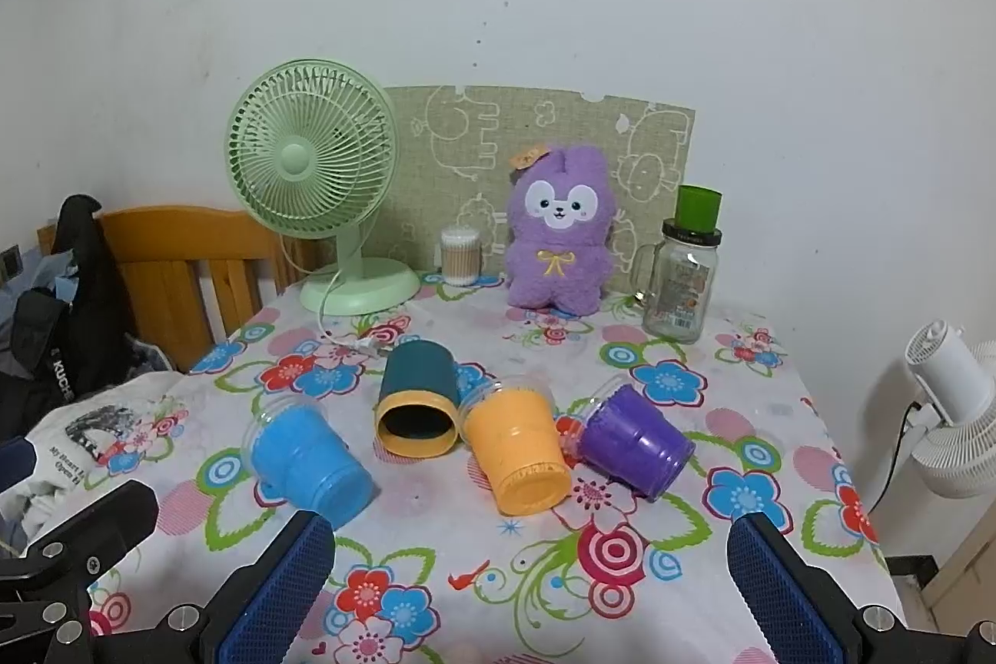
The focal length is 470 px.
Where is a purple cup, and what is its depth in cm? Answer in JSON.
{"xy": [625, 439], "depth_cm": 33.7}
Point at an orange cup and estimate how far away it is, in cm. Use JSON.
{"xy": [510, 432], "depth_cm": 32.4}
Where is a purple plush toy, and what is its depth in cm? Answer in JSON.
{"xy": [562, 207], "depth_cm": 56.7}
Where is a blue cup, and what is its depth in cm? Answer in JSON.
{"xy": [293, 449], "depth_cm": 29.0}
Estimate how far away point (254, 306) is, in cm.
76.6
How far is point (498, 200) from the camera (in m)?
0.652
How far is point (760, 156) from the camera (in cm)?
56.0
